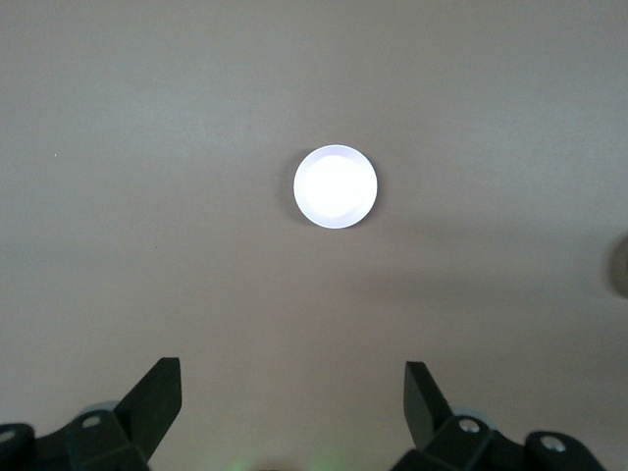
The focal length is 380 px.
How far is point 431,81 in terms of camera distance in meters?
0.567

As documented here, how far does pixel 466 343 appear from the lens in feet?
2.070

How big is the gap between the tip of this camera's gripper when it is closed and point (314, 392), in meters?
0.527

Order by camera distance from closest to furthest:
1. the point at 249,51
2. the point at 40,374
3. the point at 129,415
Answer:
1. the point at 129,415
2. the point at 249,51
3. the point at 40,374

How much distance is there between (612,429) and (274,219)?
0.675 m

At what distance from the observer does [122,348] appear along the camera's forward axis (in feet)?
2.116

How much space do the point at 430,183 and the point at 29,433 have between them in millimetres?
570

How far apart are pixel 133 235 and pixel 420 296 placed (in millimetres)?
476

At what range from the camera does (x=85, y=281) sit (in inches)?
24.66

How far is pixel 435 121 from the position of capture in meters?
0.576

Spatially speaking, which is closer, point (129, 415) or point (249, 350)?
point (129, 415)

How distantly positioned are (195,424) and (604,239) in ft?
2.459

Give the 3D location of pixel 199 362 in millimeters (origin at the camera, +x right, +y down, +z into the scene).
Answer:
(-200, 210, 646)

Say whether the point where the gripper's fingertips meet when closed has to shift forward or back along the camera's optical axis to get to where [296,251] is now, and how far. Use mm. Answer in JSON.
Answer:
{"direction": "forward", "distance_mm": 449}

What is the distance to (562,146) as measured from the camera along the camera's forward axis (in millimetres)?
578

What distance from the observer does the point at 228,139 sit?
58.6 cm

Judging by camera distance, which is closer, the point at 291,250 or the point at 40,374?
the point at 291,250

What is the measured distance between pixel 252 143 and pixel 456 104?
0.316m

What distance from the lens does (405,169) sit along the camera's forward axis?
23.21 inches

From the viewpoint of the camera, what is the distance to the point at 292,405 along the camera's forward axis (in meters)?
0.656

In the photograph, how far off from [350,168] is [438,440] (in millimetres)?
507

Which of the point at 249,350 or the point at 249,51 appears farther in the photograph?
the point at 249,350

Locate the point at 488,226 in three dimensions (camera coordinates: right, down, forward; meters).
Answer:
(0.271, -0.021, 0.600)

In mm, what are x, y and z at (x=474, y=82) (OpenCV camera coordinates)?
(236, -235, 566)

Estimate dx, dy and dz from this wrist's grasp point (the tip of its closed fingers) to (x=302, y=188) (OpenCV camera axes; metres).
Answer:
(-0.012, -0.140, 0.419)

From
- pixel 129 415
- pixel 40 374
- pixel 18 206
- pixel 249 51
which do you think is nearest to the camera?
pixel 129 415

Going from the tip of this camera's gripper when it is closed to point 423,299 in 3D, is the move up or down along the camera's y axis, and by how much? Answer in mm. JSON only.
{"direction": "down", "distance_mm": 36}
